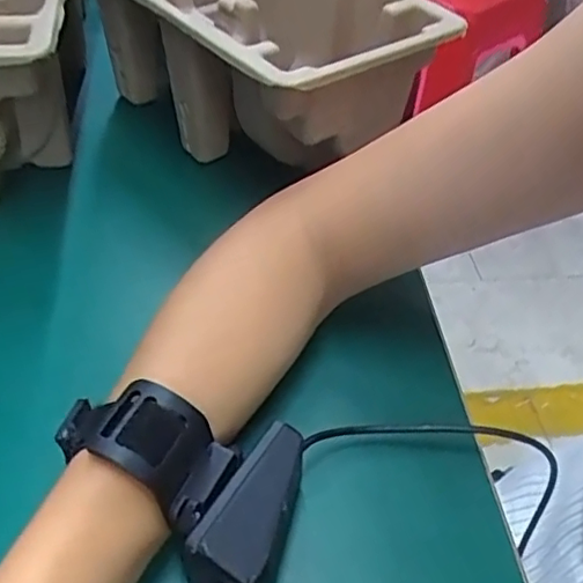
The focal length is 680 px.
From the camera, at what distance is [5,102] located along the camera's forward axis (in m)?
0.364

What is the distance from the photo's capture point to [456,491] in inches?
12.42

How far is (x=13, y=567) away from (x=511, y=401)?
1114 millimetres

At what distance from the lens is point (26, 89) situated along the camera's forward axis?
1.177 feet

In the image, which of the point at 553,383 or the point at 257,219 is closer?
the point at 257,219

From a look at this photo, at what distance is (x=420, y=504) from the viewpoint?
1.029 ft

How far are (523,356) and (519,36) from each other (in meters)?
0.607

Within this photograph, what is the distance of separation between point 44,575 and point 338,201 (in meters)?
0.204

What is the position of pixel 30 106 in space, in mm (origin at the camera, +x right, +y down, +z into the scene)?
(-144, -102, 377)

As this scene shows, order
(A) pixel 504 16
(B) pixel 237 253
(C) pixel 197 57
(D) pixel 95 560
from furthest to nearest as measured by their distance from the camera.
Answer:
(A) pixel 504 16, (C) pixel 197 57, (B) pixel 237 253, (D) pixel 95 560

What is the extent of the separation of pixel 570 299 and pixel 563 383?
0.167 metres

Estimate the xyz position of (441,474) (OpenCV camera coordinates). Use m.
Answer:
(0.071, 0.087, 0.320)

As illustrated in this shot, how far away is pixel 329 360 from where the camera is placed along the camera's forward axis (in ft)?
1.115

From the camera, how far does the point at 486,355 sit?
1.263 meters

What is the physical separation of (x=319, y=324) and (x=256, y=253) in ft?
0.181

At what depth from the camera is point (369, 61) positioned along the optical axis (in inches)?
14.22

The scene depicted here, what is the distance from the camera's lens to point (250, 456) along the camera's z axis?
0.275 metres

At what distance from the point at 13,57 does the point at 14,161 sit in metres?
0.108

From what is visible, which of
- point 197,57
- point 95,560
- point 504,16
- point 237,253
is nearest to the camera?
point 95,560

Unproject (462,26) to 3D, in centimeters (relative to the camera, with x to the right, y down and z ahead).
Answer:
(10.0, -15.6, 39.4)

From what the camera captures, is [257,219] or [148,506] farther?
[257,219]

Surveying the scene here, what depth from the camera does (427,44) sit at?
383mm

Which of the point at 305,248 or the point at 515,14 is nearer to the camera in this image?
the point at 305,248
